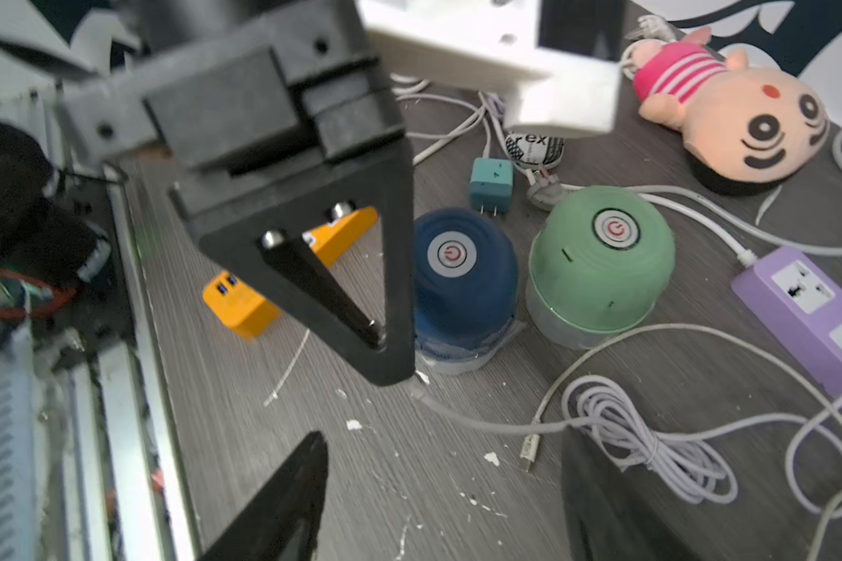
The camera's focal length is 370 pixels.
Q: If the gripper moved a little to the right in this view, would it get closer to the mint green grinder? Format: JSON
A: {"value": "yes"}
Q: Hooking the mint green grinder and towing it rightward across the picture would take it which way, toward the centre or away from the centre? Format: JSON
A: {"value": "away from the centre"}
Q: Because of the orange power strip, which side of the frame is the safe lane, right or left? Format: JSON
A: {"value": "right"}
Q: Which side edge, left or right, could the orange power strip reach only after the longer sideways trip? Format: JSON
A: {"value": "right"}
